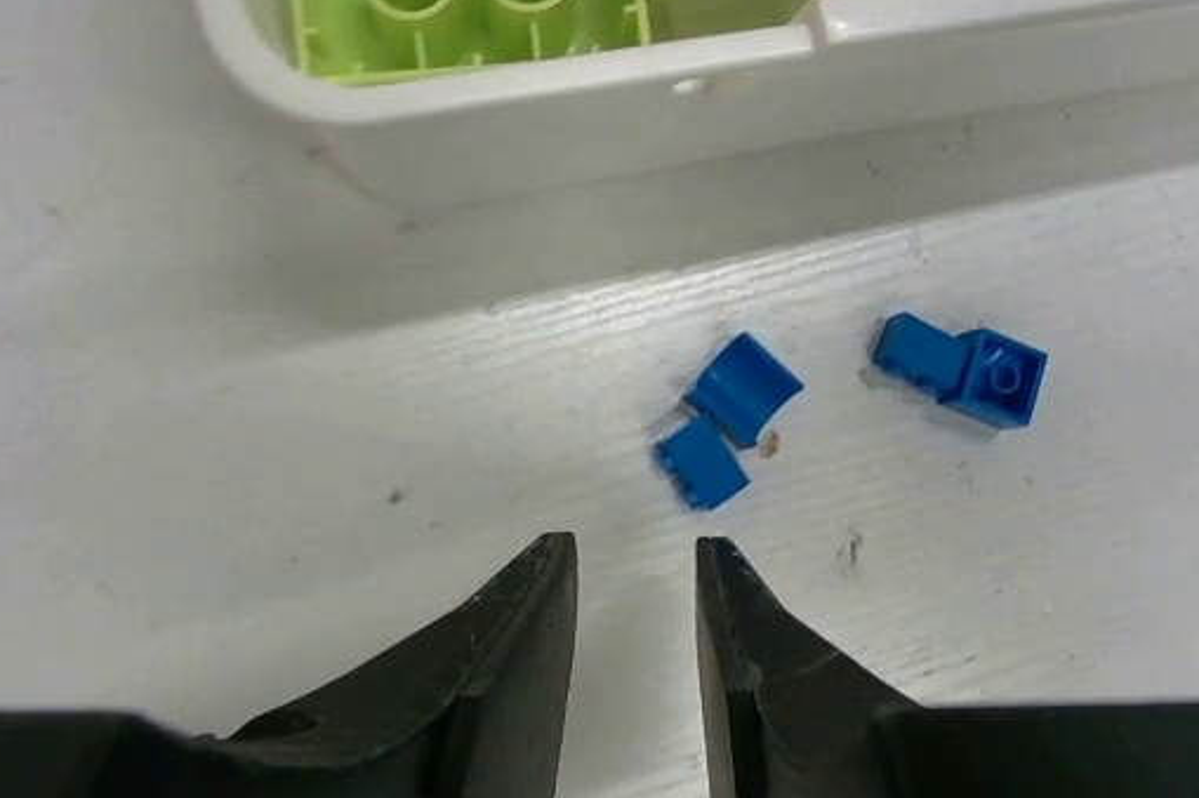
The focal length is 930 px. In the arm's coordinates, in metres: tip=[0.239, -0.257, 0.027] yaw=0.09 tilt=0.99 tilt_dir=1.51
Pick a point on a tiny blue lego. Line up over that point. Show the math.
Tiny blue lego: pixel (707, 476)
Where the gripper would land: (624, 552)
Offset right in the picture ≈ 0.014 m
Offset up in the picture ≈ 0.014 m
Picture right, in the arm's axes = (cos(yaw), sin(yaw)) = (cos(0.09), sin(0.09)) = (0.996, 0.090)
Picture up, in the arm's axes = (-sin(yaw), cos(yaw)) = (-0.090, 0.996)
Move = offset right × picture right + offset up × picture up = 0.014 × (0.996, 0.090) + 0.014 × (-0.090, 0.996) = (0.013, 0.015) m
Goal = tip + move = (0.239, -0.257) + (0.013, 0.015) = (0.252, -0.242) m
Distance to move = √(0.013² + 0.015²) = 0.01985 m
Lined up before moving (within 0.02 m)? 0.01985 < 0.02, so yes
